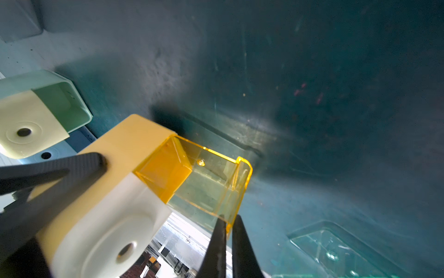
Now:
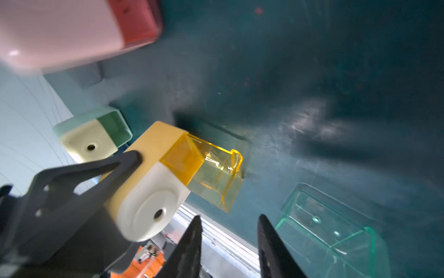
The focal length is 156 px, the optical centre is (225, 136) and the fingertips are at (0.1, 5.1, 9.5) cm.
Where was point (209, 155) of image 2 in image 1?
[201, 163]
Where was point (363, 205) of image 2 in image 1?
[405, 259]
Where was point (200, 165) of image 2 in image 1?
[187, 176]
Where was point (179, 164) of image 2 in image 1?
[160, 176]
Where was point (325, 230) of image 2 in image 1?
[341, 267]
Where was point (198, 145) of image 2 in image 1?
[188, 150]
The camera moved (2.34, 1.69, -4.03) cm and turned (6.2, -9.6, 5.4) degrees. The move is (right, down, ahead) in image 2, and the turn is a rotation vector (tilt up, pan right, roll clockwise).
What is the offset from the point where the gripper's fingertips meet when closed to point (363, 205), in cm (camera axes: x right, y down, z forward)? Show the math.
Same point in image 1: (405, 259)
Lens distortion: small
With the camera's turn undone = (405, 259) rotated by (-6.2, 9.6, -5.4) degrees = (529, 305)
Shift in x = 529 − 363 = 166 px
Pixels from centre = 529 − 225 = 304 px
Depth = (focal length × move right − pixels from centre × move ahead) / shift = (156 × 2.34 − 304 × (-4.03)) / 166 = (365.04 − (-1225.12)) / 166 = 1590.16 / 166 = 9.6 cm
Right of the camera ≈ 8.6 cm
Down from the camera ≈ 4.0 cm
Offset = (right, down, depth) − fingertips = (8.6, 4.0, 9.6) − (0.1, 5.1, 9.5) = (8.5, -1.1, 0.1) cm
Between the fingers? no
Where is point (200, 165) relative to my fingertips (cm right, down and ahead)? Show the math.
Same point in image 1: (187, 176)
Lens distortion: small
With the camera's turn undone = (187, 176) rotated by (-6.2, 9.6, -5.4) degrees = (218, 196)
Shift in y = 196 − 165 = 31 px
Pixels from centre = 196 − 136 = 60 px
Depth = (focal length × move down − pixels from centre × move ahead) / shift = (156 × 1.69 − 60 × (-4.03)) / 31 = (263.64 − (-241.8)) / 31 = 505.44 / 31 = 16.3 cm
Right of the camera = (x − centre x) × depth / focal length = (200 − 225) × 16.3 / 156 = -2.6 cm
Down from the camera = (y − centre y) × depth / focal length = (165 − 136) × 16.3 / 156 = 3.0 cm
Offset = (right, down, depth) − fingertips = (-2.6, 3.0, 16.3) − (0.1, 5.1, 9.5) = (-2.7, -2.1, 6.8) cm
Between the fingers? no
